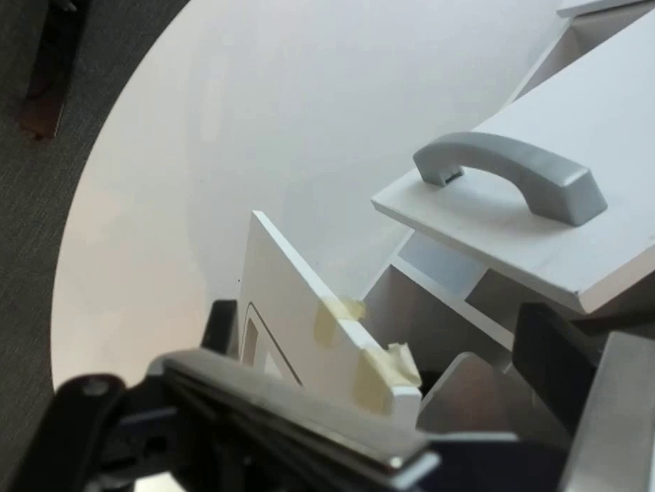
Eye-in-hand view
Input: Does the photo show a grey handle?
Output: Yep
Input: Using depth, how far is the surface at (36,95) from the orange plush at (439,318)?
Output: Orange plush not visible
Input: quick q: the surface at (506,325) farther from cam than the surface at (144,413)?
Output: Yep
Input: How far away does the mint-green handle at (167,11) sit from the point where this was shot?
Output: Can't see any mint-green handle
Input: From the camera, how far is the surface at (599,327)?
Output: ~38.5 cm
